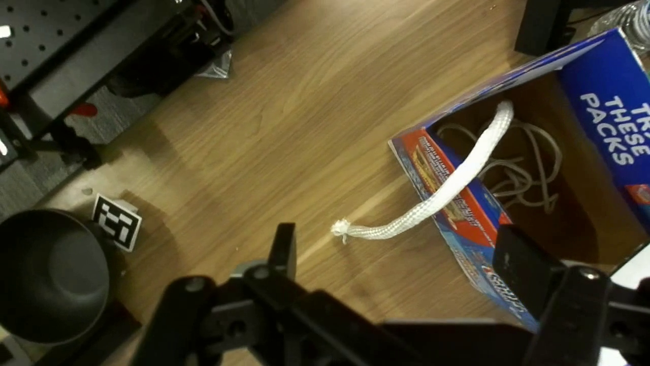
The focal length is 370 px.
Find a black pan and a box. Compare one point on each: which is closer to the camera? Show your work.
Black pan: at (55, 250), depth ≈ 52.0 cm
Box: at (576, 92), depth ≈ 35.9 cm
Depths: 35.9 < 52.0
Closer: box
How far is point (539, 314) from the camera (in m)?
0.128
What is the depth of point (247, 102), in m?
0.516
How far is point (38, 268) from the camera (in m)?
0.515
